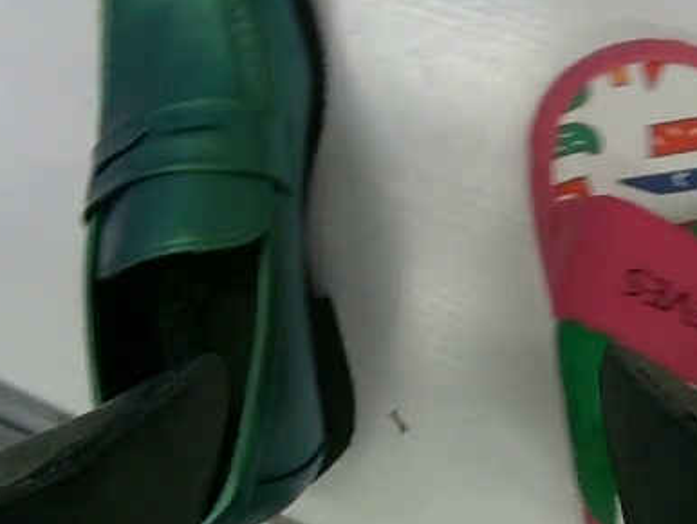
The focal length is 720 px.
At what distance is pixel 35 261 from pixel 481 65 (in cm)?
24.8

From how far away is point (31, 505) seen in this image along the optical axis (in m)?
0.082

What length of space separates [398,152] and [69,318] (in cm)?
19.6

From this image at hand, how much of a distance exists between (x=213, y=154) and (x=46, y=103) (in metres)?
0.155

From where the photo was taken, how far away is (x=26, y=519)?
0.081 m

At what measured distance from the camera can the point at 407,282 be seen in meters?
0.324

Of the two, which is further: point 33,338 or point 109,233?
point 33,338

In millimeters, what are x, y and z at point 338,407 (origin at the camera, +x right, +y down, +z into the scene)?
(-4, 68, 334)

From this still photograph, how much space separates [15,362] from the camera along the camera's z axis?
1.321 ft

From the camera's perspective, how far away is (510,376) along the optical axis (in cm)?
31.4

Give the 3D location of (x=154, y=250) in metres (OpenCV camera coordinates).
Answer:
(-0.066, -0.004, 0.255)

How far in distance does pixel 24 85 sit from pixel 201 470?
0.987ft

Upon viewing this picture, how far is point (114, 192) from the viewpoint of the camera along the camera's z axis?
0.271 m

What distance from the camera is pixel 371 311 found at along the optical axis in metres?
0.332

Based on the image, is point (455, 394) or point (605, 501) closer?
point (605, 501)

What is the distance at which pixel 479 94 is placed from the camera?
0.301 m

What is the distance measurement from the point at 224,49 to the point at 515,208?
13.3 cm

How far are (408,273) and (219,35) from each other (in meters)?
0.127

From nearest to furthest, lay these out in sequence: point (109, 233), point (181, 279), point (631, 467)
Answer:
point (631, 467), point (109, 233), point (181, 279)

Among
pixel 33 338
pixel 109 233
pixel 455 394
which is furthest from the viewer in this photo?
pixel 33 338

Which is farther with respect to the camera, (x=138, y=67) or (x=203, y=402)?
(x=138, y=67)

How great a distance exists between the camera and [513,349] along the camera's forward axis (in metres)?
0.312

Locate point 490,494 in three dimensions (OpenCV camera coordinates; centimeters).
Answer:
(6.6, 10.8, 32.5)
